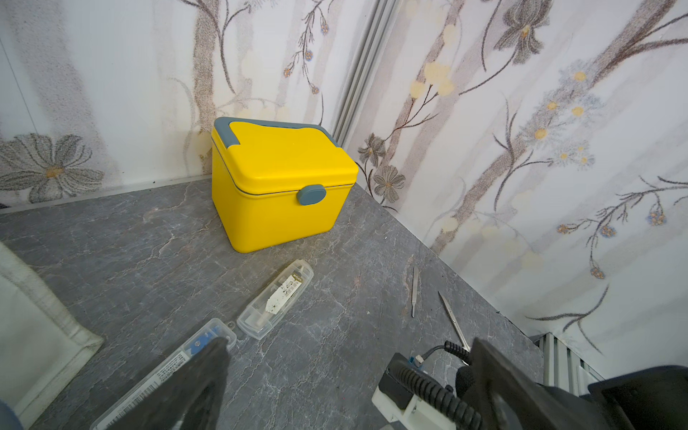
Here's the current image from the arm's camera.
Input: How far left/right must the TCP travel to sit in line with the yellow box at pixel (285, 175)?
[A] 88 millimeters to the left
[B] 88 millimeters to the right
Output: [A] 88 millimeters to the left
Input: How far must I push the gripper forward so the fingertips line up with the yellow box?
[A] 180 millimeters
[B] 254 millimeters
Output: [B] 254 millimeters
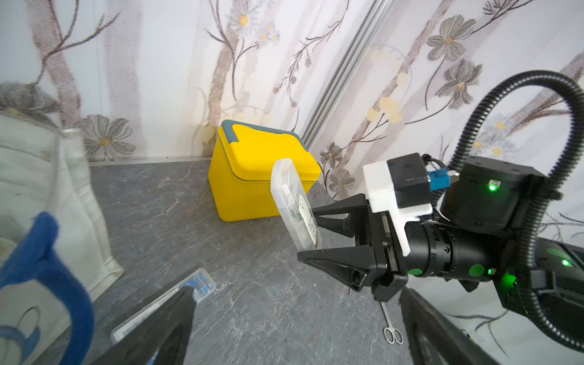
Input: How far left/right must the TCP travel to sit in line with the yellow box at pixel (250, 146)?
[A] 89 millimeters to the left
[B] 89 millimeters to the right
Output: [A] 89 millimeters to the left
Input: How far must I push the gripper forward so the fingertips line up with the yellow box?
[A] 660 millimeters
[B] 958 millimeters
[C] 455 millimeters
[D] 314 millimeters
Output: [D] 314 millimeters
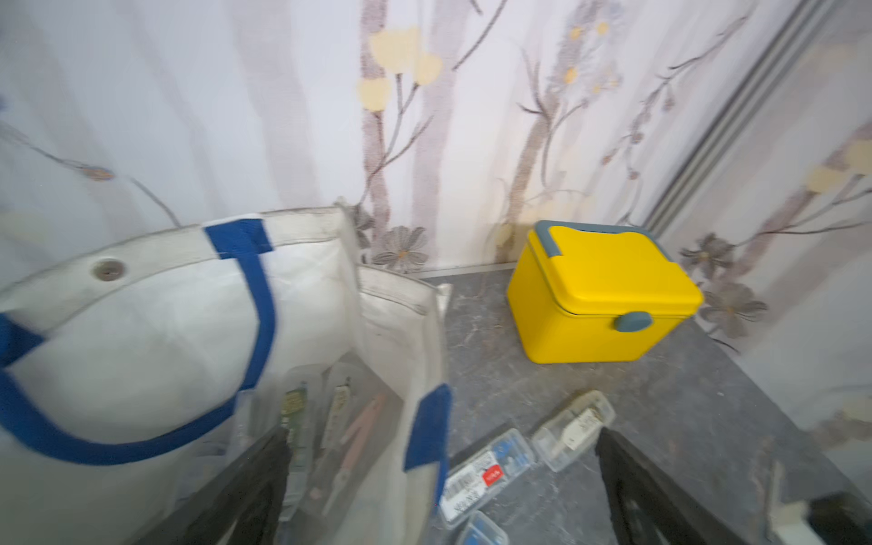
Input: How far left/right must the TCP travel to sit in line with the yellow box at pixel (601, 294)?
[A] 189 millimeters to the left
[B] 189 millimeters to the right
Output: [B] 189 millimeters to the right
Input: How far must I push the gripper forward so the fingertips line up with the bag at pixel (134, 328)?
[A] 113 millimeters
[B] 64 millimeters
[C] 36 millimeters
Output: [A] 113 millimeters
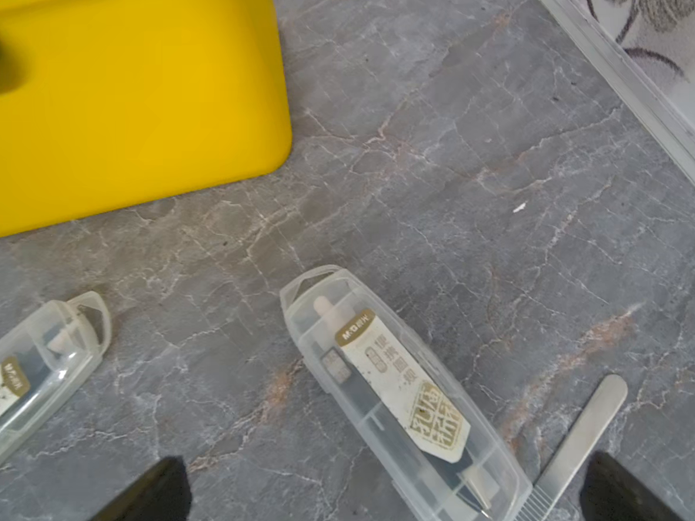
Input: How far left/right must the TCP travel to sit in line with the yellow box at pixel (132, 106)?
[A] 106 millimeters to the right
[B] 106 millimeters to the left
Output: [B] 106 millimeters to the left
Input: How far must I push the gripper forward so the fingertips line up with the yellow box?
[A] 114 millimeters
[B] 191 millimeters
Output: [A] 114 millimeters
